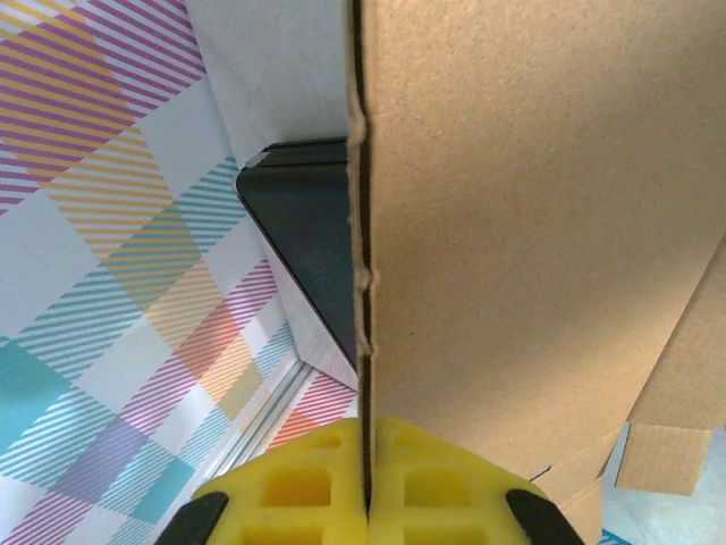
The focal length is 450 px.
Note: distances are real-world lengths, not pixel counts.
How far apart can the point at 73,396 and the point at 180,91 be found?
0.30 meters

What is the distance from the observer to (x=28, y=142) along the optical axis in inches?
11.61

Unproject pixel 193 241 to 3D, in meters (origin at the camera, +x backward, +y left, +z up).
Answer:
(-0.473, 0.175, 0.035)

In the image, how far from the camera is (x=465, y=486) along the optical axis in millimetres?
67

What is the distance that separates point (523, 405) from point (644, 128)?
0.287 ft

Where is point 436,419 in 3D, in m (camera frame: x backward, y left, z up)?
(-0.120, -0.021, -0.039)

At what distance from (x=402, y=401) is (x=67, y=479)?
1.652 ft

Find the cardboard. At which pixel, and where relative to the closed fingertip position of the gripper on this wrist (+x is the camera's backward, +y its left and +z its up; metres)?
[545,204], offset (0.000, -0.037, 0.049)

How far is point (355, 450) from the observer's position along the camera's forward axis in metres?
0.07

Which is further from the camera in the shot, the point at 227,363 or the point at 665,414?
the point at 227,363

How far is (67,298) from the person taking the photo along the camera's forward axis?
1.216ft

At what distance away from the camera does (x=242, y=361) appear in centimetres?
67.9

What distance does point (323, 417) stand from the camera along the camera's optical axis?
2.744 feet

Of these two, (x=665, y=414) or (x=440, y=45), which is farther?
(x=665, y=414)

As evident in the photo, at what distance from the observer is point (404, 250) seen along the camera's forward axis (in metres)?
0.08

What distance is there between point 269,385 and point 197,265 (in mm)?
377

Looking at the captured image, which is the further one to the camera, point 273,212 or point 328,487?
point 273,212

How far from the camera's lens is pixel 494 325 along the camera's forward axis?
0.11 meters
